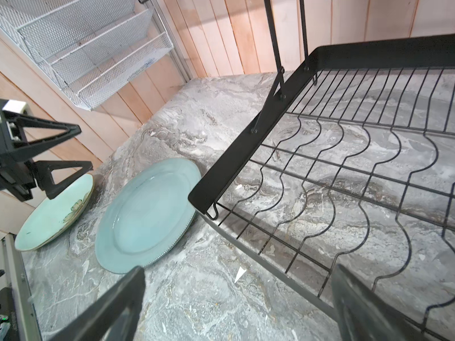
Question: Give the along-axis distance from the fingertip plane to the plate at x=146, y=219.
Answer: 8.8 inches.

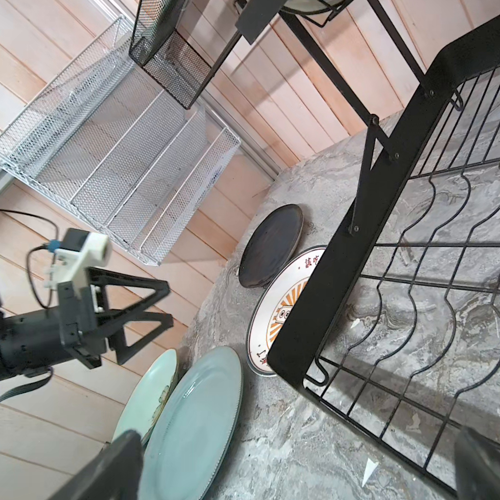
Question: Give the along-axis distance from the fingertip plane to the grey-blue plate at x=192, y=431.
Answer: 9.7 inches.

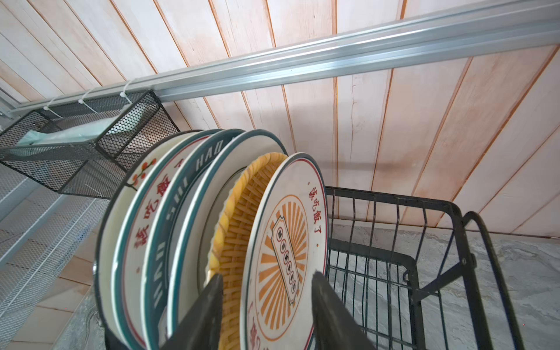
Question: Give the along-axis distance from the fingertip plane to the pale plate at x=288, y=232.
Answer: 2.9 inches.

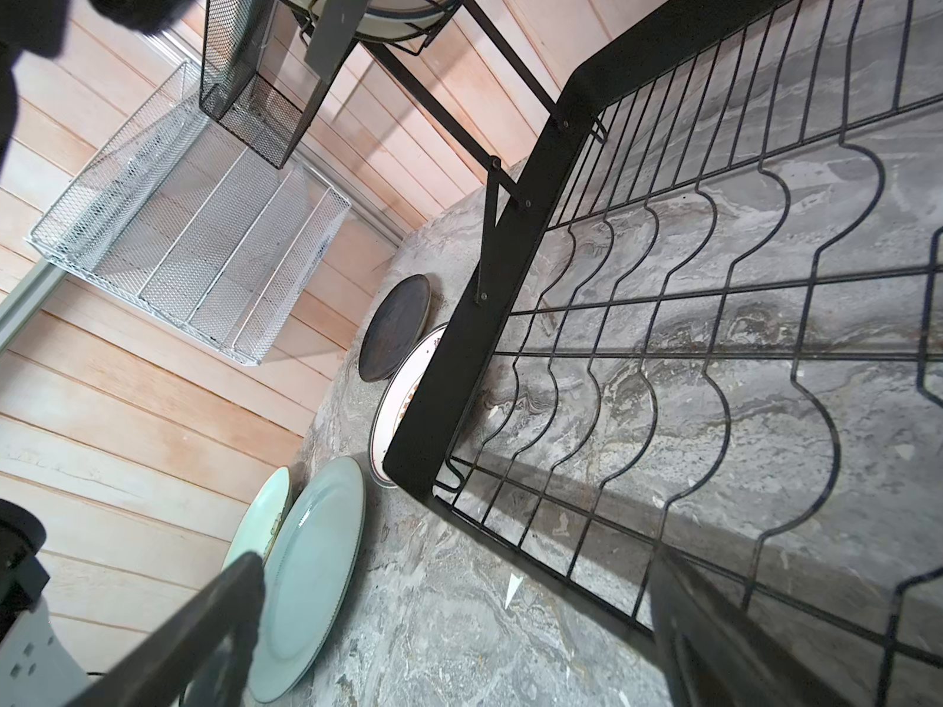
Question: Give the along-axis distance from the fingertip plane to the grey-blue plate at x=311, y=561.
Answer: 9.6 inches.

